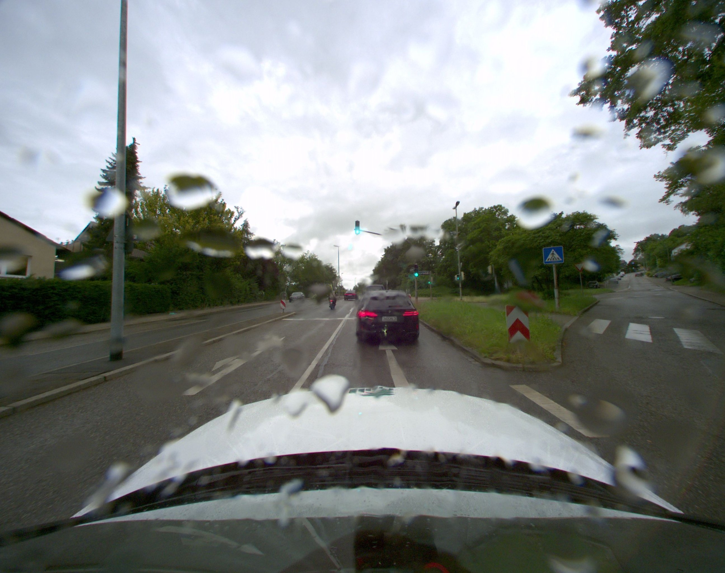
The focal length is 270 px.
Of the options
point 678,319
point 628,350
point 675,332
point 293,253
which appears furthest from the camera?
point 293,253

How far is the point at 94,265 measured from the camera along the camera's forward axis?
22.3 m

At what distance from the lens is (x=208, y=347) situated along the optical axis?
24.9ft

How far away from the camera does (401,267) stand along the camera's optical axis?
211 ft

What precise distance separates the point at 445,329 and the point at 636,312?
1095cm

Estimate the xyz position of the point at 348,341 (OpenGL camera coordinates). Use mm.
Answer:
(-498, -1488, -7212)

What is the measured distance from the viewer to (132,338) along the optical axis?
32.8ft

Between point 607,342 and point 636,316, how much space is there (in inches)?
261

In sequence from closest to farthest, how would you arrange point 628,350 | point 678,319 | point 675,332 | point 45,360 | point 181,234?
1. point 628,350
2. point 45,360
3. point 675,332
4. point 678,319
5. point 181,234

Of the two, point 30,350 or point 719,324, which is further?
point 719,324

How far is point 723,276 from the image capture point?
2119 cm

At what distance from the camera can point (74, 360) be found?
21.8 ft

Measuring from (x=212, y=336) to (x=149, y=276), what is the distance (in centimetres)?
1571

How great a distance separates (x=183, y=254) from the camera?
21.2 metres

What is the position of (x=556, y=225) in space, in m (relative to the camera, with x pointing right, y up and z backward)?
(10.78, 3.32, -15.49)

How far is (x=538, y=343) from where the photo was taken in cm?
558

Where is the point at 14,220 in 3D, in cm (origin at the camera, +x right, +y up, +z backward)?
(-2246, 404, -1727)

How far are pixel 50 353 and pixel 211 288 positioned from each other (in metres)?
19.3

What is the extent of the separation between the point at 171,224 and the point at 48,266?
25.7 feet

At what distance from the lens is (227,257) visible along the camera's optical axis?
87.4 ft

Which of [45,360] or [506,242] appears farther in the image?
[506,242]

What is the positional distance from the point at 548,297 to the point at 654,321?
24.6 ft
